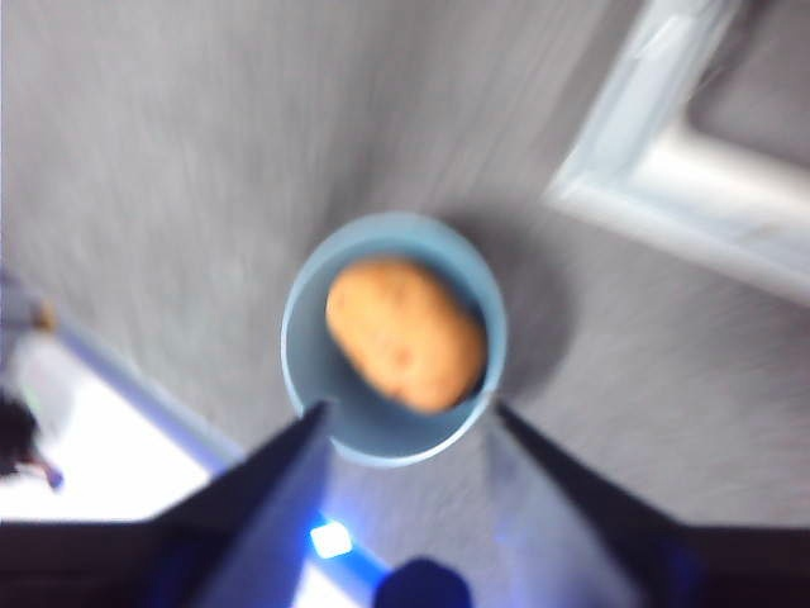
How far must the fingertips go to be at the potato? (Unit: m) Answer in JSON.
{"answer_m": 0.136}
